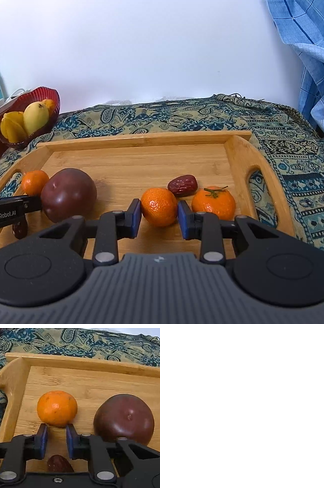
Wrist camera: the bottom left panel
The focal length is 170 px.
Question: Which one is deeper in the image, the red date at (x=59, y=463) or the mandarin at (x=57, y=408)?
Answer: the mandarin

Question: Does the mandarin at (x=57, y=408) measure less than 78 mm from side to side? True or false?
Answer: true

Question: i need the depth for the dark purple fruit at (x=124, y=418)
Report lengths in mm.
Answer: 140 mm

